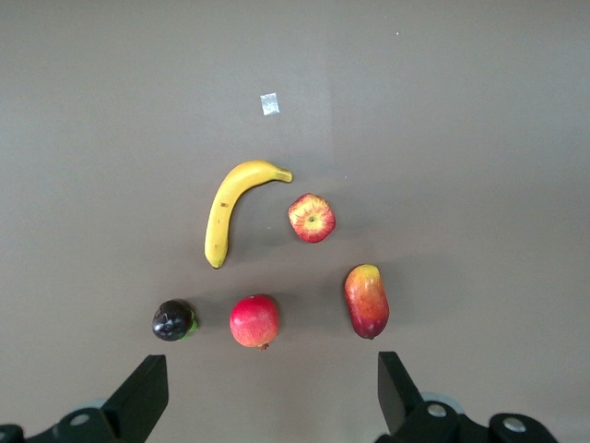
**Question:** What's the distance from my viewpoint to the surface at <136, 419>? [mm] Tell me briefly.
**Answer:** Approximately 125 millimetres.

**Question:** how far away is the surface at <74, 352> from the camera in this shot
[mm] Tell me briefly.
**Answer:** Depth: 607 millimetres.

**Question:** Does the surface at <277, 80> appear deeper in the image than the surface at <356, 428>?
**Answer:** Nope.

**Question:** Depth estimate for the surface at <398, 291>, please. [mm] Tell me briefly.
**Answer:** Roughly 601 millimetres.

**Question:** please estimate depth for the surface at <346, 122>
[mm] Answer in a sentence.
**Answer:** That's 547 millimetres.

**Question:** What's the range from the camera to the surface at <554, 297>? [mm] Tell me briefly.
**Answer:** Close to 610 millimetres.

